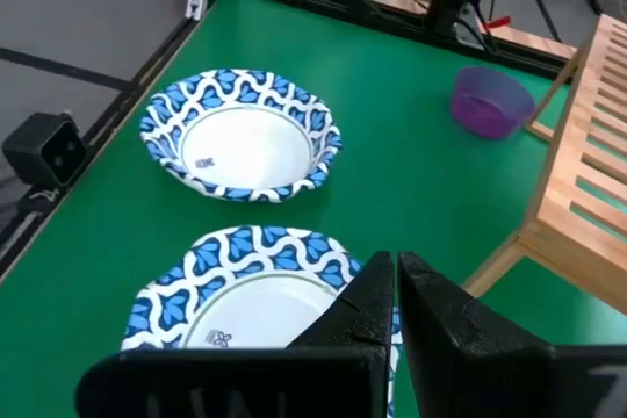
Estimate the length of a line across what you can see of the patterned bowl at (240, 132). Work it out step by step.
Real size ~ 17.7 cm
Edges: (140, 130), (341, 140)
Size in the image = sqrt((341 - 140)**2 + (140 - 130)**2) = 201 px
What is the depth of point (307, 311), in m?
0.30
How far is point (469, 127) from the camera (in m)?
0.52
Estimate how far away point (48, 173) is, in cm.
29.7
